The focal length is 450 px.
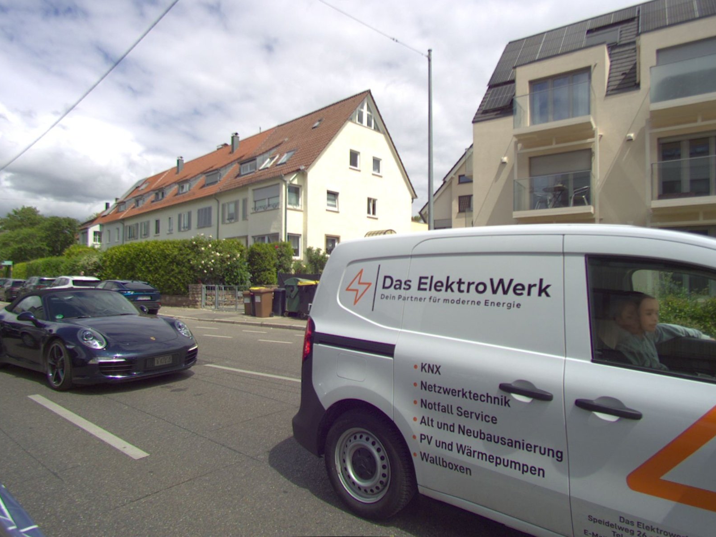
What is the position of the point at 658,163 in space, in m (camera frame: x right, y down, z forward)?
(9.41, -3.20, 14.23)

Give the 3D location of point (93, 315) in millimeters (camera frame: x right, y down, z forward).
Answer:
(-4612, 798, 7672)

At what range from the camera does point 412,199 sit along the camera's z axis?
34.9m

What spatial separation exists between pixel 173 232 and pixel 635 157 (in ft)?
115

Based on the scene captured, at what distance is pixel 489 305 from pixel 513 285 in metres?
0.16

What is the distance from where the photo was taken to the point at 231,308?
2115cm

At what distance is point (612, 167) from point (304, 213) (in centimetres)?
1679

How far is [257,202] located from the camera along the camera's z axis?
91.8 feet

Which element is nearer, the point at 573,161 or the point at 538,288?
the point at 538,288

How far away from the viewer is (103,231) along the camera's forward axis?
51272 mm

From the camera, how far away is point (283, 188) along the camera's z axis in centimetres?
2601

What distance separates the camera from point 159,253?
22.5 metres

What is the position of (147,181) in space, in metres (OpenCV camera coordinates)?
(-26.48, -10.61, 55.42)

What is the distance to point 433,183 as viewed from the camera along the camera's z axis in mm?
13275

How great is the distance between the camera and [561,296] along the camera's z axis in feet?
7.18

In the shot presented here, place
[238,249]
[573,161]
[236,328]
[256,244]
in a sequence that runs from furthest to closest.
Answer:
1. [256,244]
2. [238,249]
3. [573,161]
4. [236,328]

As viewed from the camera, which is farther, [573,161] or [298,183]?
[298,183]

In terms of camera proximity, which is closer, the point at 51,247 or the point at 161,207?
the point at 161,207

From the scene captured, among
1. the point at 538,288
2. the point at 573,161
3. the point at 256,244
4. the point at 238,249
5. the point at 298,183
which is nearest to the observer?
the point at 538,288

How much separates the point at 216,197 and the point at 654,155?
92.8 ft

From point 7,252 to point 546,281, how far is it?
5694cm

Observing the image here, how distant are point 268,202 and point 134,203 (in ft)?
98.5

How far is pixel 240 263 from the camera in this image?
22.3 m
